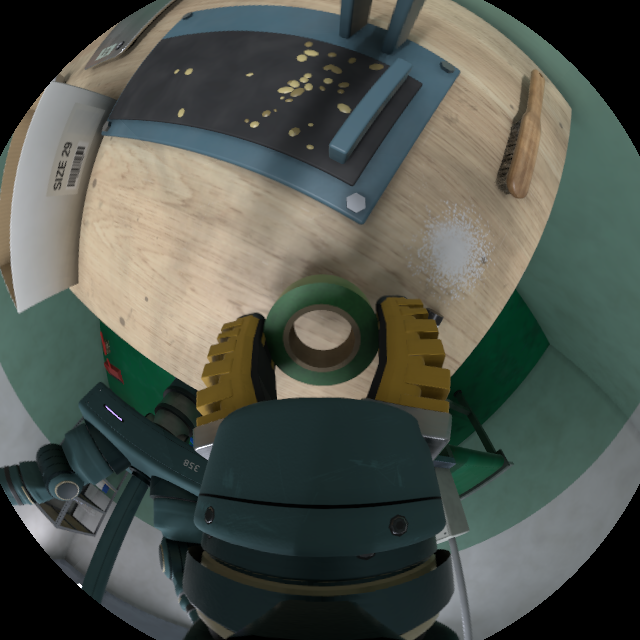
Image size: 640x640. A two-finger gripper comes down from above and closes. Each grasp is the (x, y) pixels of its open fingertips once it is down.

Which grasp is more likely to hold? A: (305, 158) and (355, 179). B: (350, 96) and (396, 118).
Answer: B

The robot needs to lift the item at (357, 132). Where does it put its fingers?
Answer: [[347, 98], [393, 122]]

